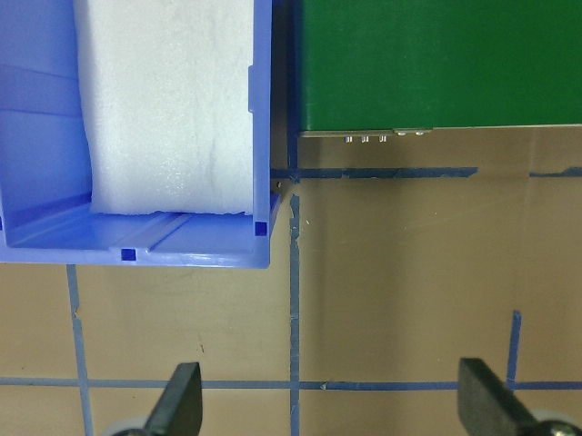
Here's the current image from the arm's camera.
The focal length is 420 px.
dist the surface at (45, 421) to the surface at (238, 27)?

My estimate is 489 mm.

How far into the scene is the surface at (45, 421), counting from the camera?

It's about 492 mm away.

Depth estimate for the surface at (510, 304), please.

Roughly 452 mm.

From the camera's point of view, is the surface at (326, 398) or the surface at (238, 27) farther away?

The surface at (326, 398) is further.

distance from camera to the surface at (427, 257)?

Somewhere near 443 mm.

Which is nearer to us in this shot, the surface at (315, 128) or the surface at (409, 322)?

Closer: the surface at (315, 128)

